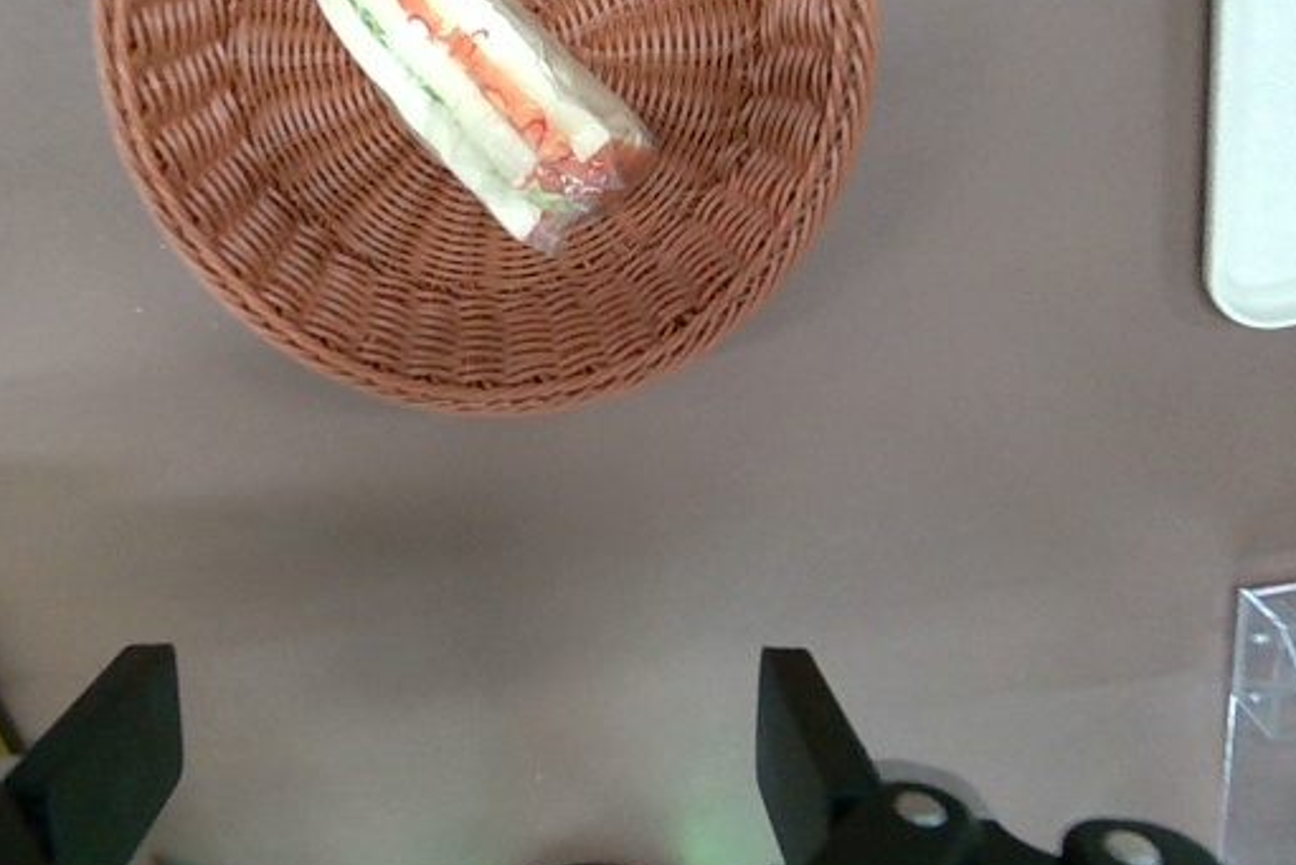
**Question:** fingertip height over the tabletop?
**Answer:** The tips are 311 mm up.

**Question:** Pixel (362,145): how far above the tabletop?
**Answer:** It's 16 mm up.

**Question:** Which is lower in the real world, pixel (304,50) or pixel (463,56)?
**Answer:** Pixel (304,50) is lower.

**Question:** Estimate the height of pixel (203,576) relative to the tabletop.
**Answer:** It's 0 mm up.

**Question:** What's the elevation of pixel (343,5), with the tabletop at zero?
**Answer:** It's 49 mm up.

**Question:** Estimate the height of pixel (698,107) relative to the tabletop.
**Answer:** It's 16 mm up.

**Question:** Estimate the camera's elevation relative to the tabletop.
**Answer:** It's 439 mm up.

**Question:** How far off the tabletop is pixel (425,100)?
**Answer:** It's 93 mm up.

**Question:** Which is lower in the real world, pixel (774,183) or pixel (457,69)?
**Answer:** It's pixel (774,183).

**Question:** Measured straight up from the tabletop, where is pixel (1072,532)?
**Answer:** Its height is 0 mm.

